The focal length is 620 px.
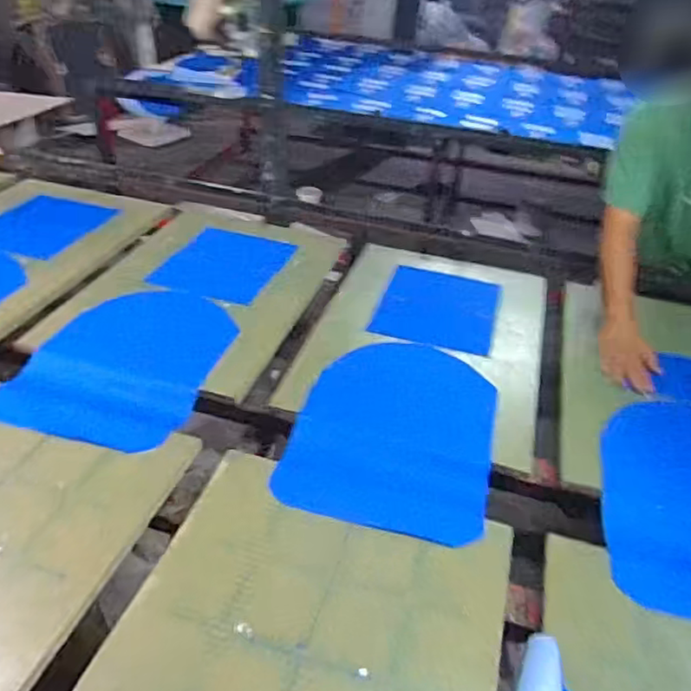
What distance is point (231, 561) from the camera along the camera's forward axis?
84.0 cm

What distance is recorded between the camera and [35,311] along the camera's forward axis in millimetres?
1282

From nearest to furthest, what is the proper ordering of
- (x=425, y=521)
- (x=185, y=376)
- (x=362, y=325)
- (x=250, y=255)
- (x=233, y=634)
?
(x=233, y=634) → (x=425, y=521) → (x=185, y=376) → (x=362, y=325) → (x=250, y=255)

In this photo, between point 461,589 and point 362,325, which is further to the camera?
point 362,325

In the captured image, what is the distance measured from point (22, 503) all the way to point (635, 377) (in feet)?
3.442

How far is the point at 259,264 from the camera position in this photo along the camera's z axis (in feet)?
4.759

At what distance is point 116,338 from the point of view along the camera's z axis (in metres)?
1.228

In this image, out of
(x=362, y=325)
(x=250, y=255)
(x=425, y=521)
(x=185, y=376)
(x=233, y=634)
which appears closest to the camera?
(x=233, y=634)

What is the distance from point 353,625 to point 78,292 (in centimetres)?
93.0

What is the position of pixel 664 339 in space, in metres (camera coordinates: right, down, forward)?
(0.832, -0.018, 1.593)

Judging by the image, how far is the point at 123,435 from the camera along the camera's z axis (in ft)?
3.331

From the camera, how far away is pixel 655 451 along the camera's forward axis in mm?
1062

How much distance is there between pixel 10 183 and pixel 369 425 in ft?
4.412

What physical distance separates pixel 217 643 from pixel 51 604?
0.209 meters

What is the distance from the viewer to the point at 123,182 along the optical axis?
2018 mm

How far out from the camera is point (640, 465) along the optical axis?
106.5 cm

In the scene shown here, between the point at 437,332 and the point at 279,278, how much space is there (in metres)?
0.381

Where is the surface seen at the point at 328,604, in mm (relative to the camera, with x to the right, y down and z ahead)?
(-20, 322, 804)

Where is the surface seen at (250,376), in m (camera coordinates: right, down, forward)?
(-0.170, 0.054, 1.148)

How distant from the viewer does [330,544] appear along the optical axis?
870 mm

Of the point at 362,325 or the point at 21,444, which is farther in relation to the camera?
the point at 362,325

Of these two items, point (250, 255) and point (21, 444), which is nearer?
point (21, 444)

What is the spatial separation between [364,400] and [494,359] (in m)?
0.278
